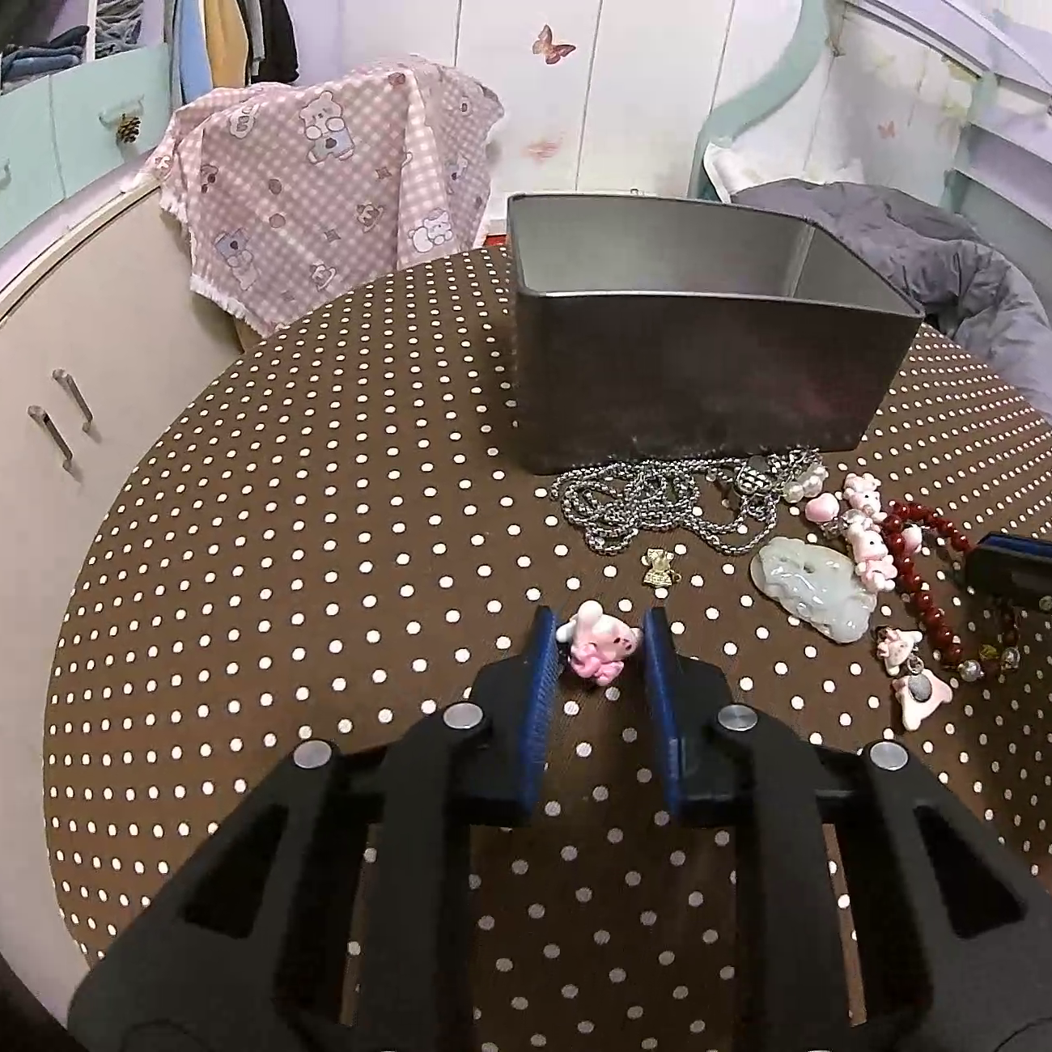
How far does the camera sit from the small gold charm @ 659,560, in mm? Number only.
148

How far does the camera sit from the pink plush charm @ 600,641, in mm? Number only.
119

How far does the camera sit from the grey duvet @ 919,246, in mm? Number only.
898

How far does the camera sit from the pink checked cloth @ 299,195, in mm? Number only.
612

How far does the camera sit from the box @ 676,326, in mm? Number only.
133

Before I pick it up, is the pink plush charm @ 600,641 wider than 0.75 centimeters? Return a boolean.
True

